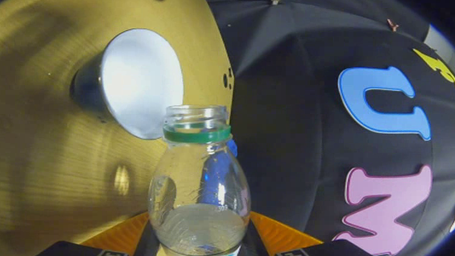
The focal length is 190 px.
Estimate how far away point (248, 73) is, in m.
0.585
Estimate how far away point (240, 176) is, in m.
0.103
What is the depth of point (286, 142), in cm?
49.8
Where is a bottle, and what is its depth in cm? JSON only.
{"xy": [200, 190], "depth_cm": 9.2}
